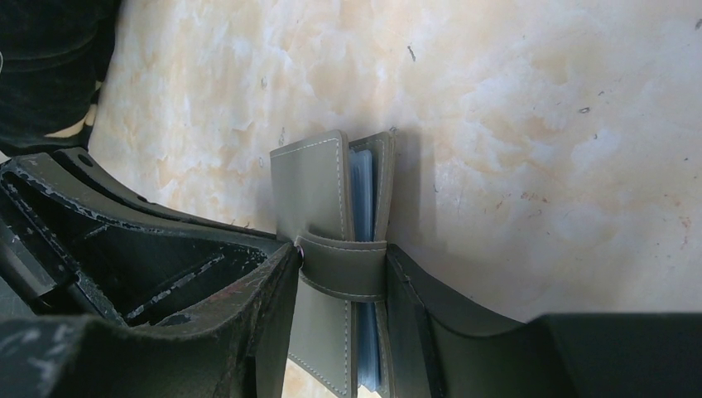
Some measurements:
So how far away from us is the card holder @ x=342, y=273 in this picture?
~13.4 centimetres

